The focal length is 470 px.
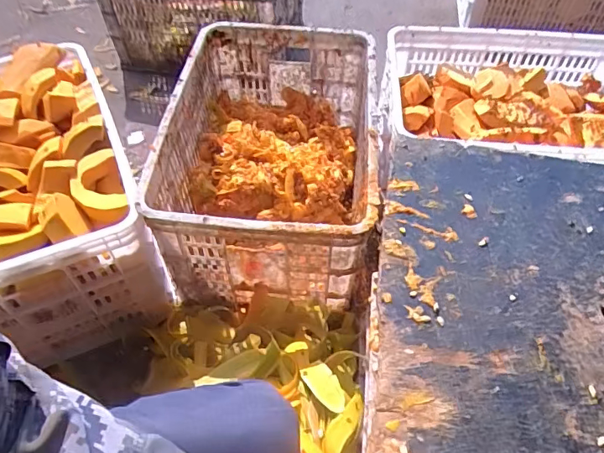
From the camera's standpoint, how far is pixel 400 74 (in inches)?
44.63

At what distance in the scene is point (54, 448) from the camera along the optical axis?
337 millimetres

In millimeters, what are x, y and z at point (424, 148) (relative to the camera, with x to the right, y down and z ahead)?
(200, -127, 773)

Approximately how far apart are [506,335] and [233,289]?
0.471 metres

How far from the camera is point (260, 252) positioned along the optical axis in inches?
29.56

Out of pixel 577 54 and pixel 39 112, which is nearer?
pixel 39 112

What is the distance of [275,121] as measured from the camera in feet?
3.652

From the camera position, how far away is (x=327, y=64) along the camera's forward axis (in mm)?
1092

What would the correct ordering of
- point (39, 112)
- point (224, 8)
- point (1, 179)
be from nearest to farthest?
1. point (1, 179)
2. point (39, 112)
3. point (224, 8)

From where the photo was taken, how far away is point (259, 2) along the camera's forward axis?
1.223 m

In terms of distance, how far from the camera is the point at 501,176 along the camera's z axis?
73.8 cm

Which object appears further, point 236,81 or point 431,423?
point 236,81

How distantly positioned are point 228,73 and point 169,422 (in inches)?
34.79

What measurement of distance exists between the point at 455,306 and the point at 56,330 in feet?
2.145

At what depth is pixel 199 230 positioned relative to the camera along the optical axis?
0.710 m

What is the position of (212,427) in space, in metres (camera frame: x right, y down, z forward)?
(-0.078, 0.175, 0.412)

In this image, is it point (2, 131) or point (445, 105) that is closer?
point (2, 131)

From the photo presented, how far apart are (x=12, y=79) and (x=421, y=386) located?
0.933 m

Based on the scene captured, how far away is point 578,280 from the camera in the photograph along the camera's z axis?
63.0 centimetres

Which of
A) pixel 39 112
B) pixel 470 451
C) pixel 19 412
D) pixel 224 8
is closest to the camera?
pixel 19 412

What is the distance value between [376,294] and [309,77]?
67.3 cm

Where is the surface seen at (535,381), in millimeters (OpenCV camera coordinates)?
(268, 178, 542)

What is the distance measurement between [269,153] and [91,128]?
1.118ft
